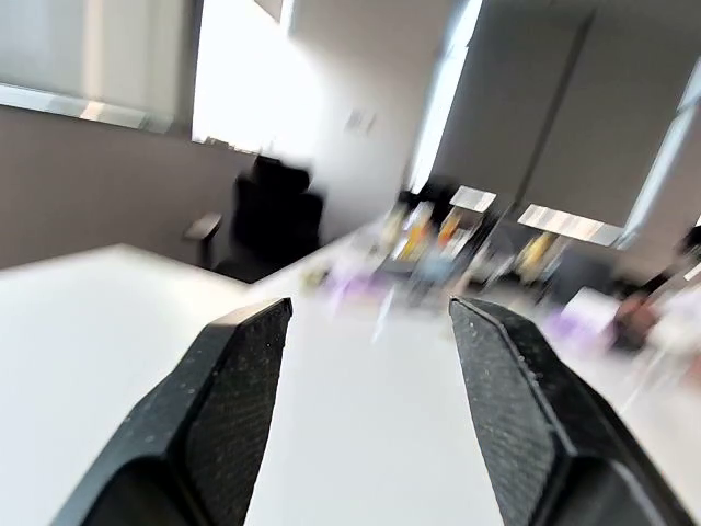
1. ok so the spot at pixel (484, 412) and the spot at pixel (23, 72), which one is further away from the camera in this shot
spot at pixel (23, 72)
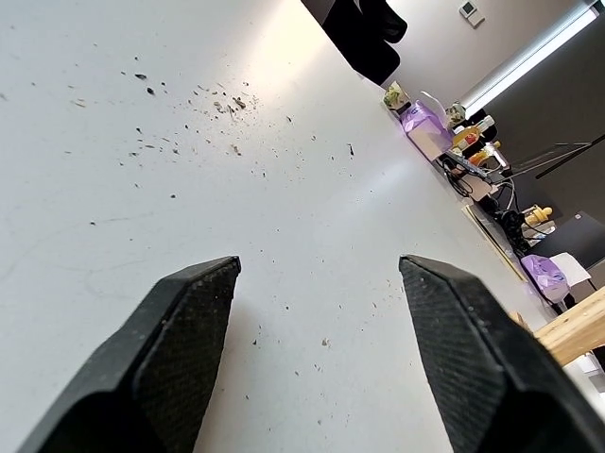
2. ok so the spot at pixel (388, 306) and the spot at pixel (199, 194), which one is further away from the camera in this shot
spot at pixel (388, 306)
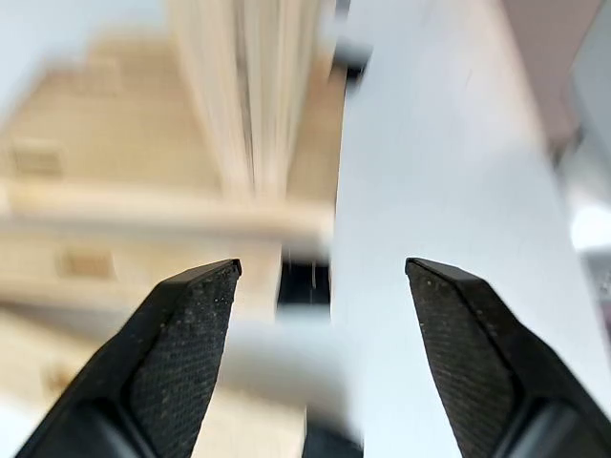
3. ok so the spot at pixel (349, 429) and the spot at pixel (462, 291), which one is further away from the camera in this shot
spot at pixel (349, 429)
